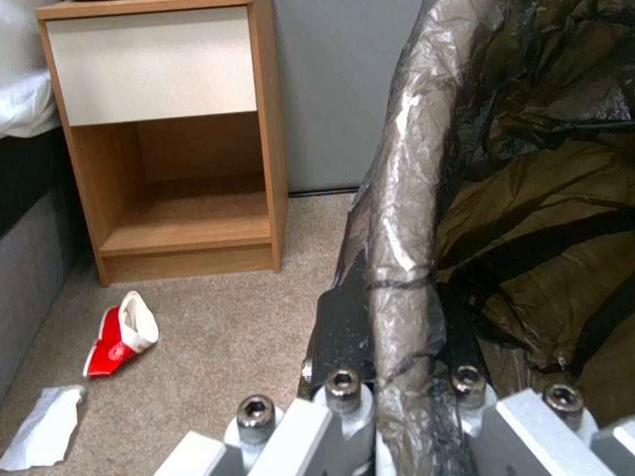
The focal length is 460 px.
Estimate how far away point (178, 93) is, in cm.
84.9
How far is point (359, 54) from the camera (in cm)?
114.5
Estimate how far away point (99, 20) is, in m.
0.786
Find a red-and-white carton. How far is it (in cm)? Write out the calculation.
Location: (122, 336)
Opposite edges: (101, 321), (130, 360)
Size in pixels = sqrt((130 - 101)^2 + (360 - 321)^2) = 49 px
True size ≈ 9.2 cm
Depth = focal length * true size / size in pixels = 460 * 9.2 / 49 = 86.4 cm
